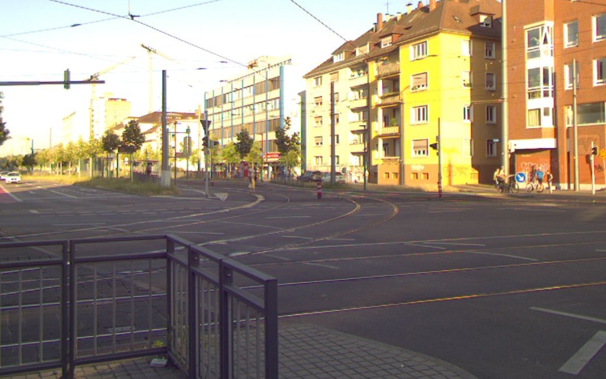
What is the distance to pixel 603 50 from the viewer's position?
45.7 metres

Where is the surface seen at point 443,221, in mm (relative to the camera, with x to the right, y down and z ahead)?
(3725, 798, 16186)

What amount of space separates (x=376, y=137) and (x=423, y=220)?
51.0 metres

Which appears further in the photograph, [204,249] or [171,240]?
[171,240]

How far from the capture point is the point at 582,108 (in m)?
50.2

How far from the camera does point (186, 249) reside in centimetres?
1063

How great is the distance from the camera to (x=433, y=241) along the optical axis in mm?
12039

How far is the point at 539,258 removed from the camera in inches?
402

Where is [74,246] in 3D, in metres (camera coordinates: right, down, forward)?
(-4.25, 1.04, 10.36)

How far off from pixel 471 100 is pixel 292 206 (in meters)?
43.9

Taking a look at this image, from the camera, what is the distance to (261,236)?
1266cm

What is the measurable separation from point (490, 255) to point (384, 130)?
183 ft

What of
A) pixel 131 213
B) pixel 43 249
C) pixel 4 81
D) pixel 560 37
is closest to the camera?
pixel 43 249

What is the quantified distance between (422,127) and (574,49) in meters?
16.5

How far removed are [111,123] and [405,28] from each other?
1297 inches

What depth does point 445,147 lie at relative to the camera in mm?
59197

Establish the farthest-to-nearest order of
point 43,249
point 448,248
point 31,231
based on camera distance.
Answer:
point 31,231 → point 448,248 → point 43,249

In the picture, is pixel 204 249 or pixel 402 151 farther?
pixel 402 151

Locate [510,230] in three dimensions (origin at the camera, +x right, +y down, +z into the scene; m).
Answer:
(4.83, 0.88, 14.39)

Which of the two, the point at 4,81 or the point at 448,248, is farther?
the point at 4,81

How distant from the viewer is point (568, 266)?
31.1ft

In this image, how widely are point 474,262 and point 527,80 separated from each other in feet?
163

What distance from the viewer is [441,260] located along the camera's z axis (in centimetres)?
972
